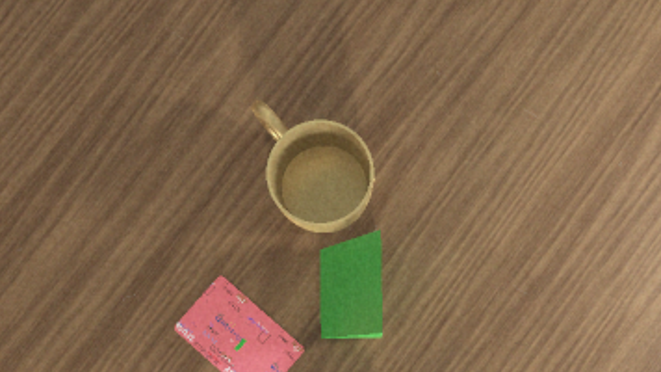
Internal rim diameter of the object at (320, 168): 0.071 m
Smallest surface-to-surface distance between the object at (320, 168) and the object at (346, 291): 0.011 m
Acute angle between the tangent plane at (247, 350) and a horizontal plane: 0 deg
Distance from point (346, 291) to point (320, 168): 0.113 m
